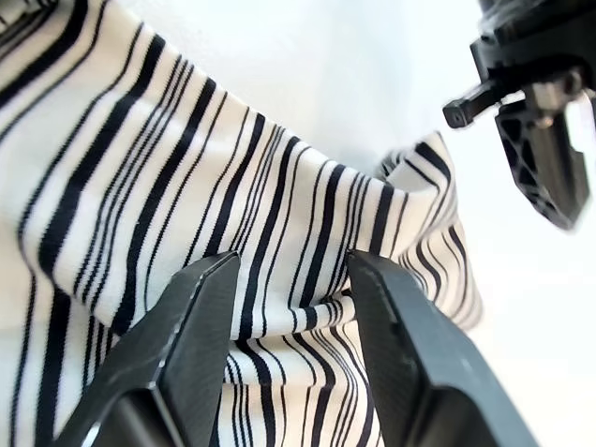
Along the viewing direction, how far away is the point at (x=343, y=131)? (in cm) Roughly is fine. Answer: 14 cm
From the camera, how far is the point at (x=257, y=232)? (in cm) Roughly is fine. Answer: 11 cm
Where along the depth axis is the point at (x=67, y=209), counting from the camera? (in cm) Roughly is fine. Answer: 8 cm
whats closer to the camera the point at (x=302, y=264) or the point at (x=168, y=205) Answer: The point at (x=168, y=205)
